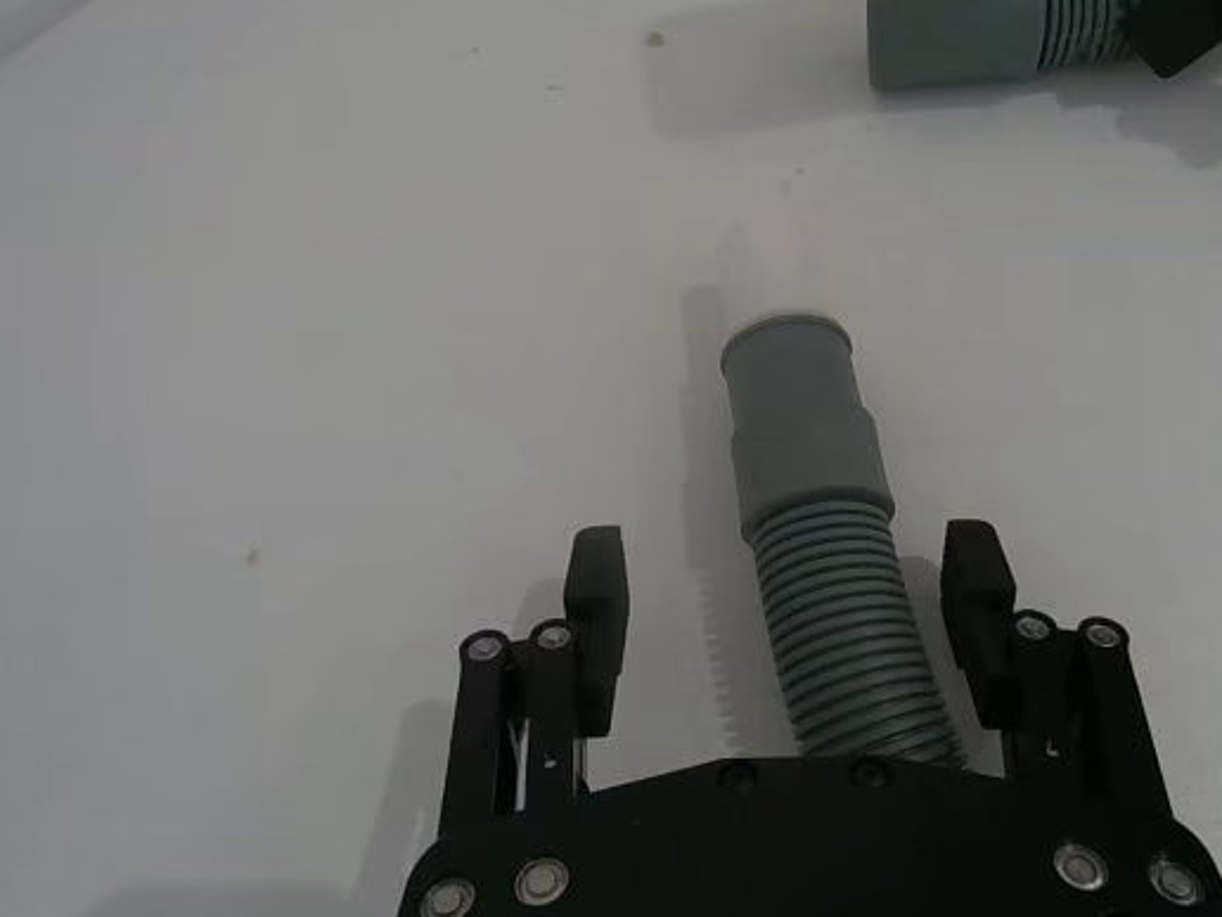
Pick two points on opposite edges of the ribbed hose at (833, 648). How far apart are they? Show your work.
Physical size ≈ 2.5 cm
Edges: (777, 666), (915, 623)
Size in the image = sqrt((915 - 777)^2 + (666 - 623)^2) = 145 px
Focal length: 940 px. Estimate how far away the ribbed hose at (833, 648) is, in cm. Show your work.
Depth = focal length * physical size / size in the image = 940 * 2.5 / 145 = 16.2 cm
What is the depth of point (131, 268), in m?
0.244
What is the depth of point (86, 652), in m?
0.195
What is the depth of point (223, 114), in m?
0.271
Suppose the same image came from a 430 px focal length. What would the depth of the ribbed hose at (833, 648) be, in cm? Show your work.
Depth = focal length * physical size / size in the image = 430 * 2.5 / 145 = 7.4 cm
